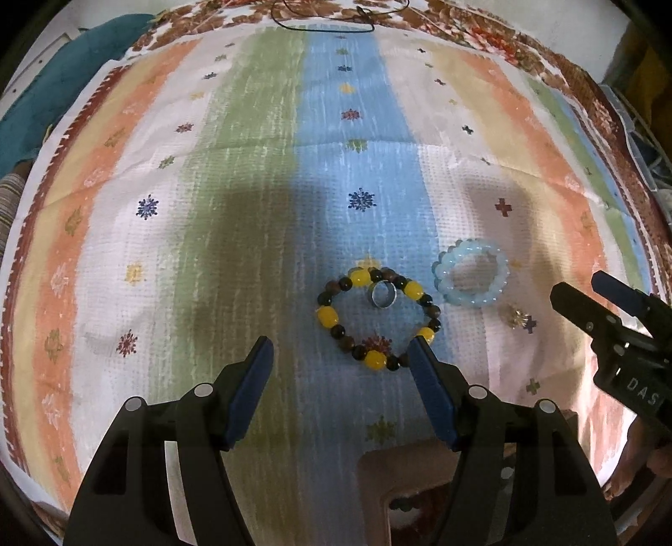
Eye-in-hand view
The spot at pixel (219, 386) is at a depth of 7.8 cm.
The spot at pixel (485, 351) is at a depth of 17.2 cm.
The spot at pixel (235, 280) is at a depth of 17.0 cm.
